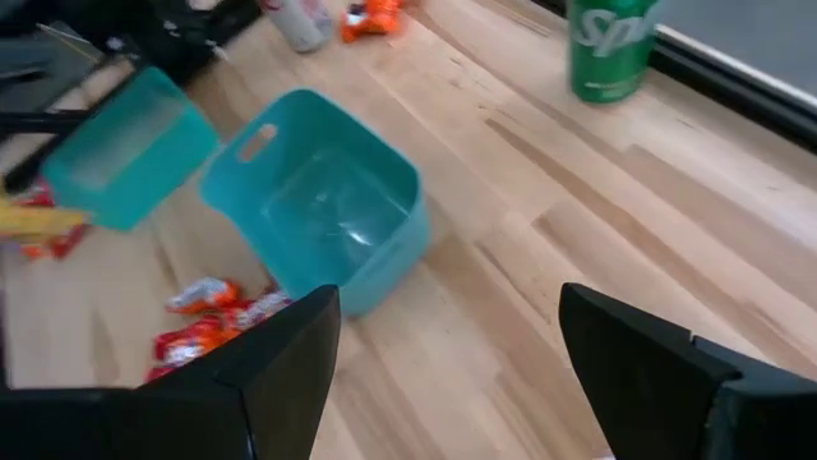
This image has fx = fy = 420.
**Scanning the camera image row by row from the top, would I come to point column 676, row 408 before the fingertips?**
No.

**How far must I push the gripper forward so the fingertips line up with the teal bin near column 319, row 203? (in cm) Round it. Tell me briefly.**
About 31 centimeters along the axis.

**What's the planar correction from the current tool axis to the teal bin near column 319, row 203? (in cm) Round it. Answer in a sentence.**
Go 11 centimeters left and 7 centimeters down.

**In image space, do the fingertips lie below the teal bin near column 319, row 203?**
Yes.

